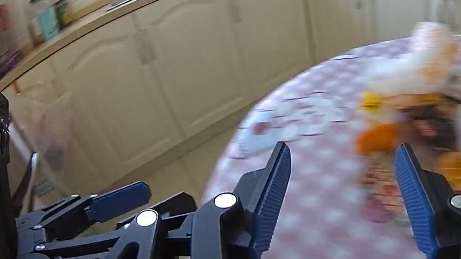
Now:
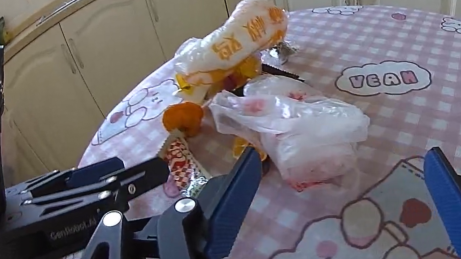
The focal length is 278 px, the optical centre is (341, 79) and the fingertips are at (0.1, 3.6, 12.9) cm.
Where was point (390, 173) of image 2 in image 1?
out of view
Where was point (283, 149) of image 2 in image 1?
out of view
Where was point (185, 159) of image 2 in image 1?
[391, 182]
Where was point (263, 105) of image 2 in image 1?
out of view
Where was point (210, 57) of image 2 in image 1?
[417, 81]
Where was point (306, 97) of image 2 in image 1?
out of view
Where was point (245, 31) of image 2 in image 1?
[443, 57]
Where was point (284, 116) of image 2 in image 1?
out of view
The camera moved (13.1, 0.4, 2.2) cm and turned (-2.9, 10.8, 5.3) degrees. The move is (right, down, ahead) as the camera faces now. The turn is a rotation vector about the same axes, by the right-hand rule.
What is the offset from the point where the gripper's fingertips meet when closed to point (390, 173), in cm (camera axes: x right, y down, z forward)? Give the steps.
In image 1: out of view, so can't triangulate
Estimated depth ≈ 18.7 cm
Right of the camera ≈ 3.5 cm
Down from the camera ≈ 6.7 cm
From the fingertips = (right, down, depth) − fingertips = (3.5, 6.7, 18.7) − (0.1, 3.6, 12.9) = (3.4, 3.1, 5.8) cm
Would closing now pinch that exact spot? no
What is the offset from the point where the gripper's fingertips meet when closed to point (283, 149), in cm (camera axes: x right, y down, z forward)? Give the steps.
In image 1: out of view, so can't triangulate
Estimated depth ≈ 15.1 cm
Right of the camera ≈ -3.3 cm
Down from the camera ≈ 3.9 cm
From the fingertips = (right, down, depth) − fingertips = (-3.3, 3.9, 15.1) − (0.1, 3.6, 12.9) = (-3.4, 0.3, 2.2) cm
Would closing now pinch that exact spot? no
